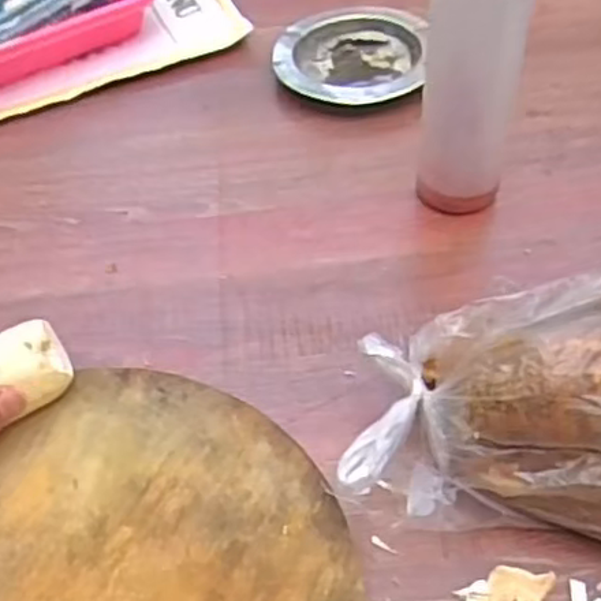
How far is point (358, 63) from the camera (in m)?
0.552
